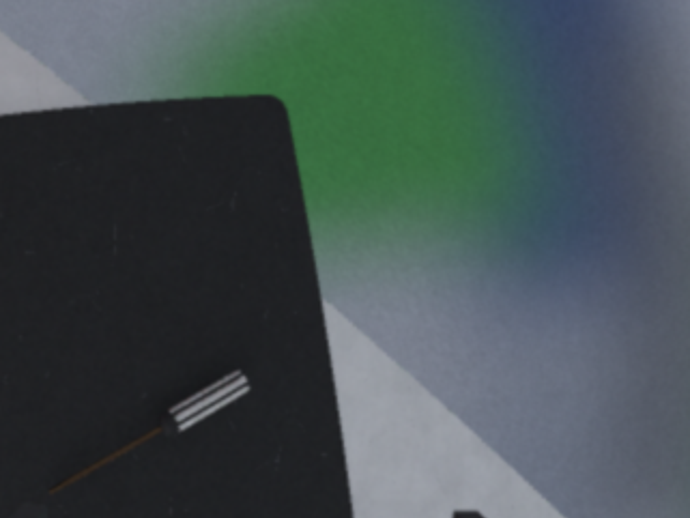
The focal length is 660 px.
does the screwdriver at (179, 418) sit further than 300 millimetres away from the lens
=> Yep.
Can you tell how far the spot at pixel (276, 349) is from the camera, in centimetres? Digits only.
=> 47.4
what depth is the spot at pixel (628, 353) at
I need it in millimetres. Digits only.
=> 2144
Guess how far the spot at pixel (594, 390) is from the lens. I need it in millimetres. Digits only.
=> 1978
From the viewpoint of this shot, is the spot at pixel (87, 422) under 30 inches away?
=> Yep.
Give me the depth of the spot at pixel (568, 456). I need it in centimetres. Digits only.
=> 187.4
